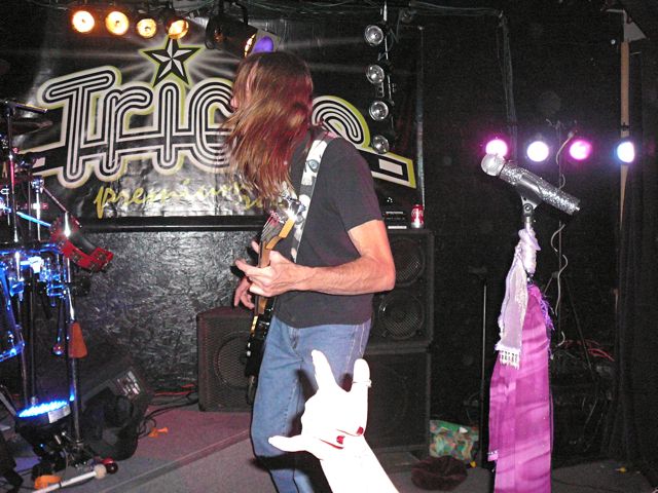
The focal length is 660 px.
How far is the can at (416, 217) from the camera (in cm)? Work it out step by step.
Endpoints: (417, 203), (417, 228)
True size ≈ 12.8 cm
Size in pixels = 228 - 203 = 25 px
Depth = focal length × true size / size in pixels = 660 × 12.8 / 25 = 337.9 cm
